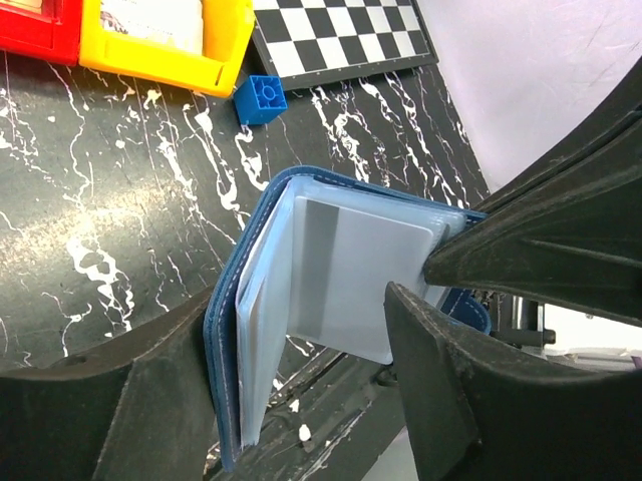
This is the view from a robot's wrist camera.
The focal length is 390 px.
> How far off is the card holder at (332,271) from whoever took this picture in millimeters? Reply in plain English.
Roughly 160mm.
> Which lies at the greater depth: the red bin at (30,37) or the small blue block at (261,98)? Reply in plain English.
It would be the small blue block.
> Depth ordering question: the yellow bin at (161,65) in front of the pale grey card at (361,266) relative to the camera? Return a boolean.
False
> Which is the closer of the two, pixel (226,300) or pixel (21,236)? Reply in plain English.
The closer one is pixel (226,300).
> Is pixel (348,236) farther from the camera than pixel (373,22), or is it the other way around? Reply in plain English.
Pixel (373,22) is more distant.
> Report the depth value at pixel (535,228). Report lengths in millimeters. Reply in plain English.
Estimated at 131mm.
